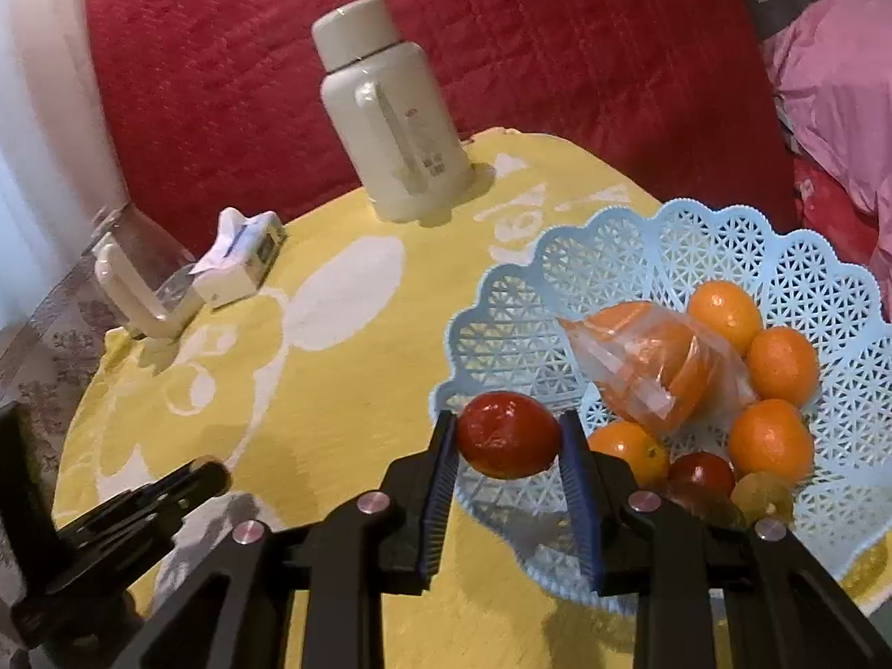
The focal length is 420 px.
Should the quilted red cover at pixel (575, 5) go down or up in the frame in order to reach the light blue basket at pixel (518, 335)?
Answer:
Down.
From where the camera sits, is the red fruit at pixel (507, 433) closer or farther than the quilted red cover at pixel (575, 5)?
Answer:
Closer.
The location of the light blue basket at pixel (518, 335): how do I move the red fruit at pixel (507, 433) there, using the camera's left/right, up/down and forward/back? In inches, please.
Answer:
0.2 inches to the right / 0.9 inches up / 4.0 inches forward.
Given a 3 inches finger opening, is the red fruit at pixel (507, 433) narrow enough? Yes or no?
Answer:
Yes.
